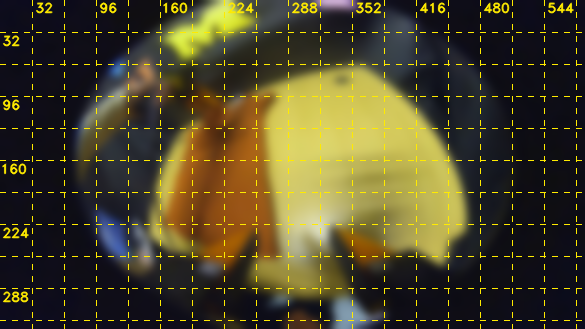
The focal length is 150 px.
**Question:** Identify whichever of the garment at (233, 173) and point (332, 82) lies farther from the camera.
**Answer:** Point (332, 82), by depth.

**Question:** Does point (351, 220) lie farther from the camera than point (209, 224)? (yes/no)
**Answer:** no

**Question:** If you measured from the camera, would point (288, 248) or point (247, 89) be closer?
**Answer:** Pretty sure it's point (288, 248).

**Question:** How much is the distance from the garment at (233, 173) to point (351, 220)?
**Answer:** Approximately 0.285 meters.

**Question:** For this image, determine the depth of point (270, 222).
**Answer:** About 0.243 meters from the camera.

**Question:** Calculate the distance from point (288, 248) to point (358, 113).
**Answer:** I get 0.362 meters.

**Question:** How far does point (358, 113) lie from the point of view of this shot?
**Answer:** About 0.308 meters from the camera.

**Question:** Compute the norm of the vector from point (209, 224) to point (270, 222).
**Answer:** roughly 0.169 meters

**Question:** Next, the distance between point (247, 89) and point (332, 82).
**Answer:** Looks like 0.378 meters.

